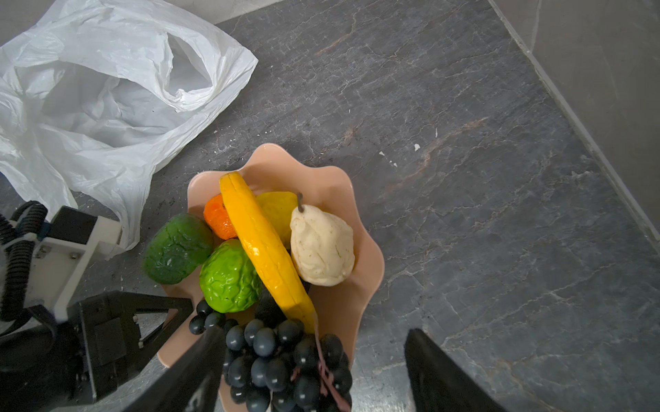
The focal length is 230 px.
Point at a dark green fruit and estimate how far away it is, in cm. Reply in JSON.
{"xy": [179, 248], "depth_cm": 23.4}
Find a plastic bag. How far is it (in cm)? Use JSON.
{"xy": [120, 75], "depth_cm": 31.4}
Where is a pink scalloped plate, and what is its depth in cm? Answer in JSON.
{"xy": [271, 172], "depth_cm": 29.4}
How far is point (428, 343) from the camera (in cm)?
8.0
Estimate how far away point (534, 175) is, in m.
0.282
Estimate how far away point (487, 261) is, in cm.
26.2
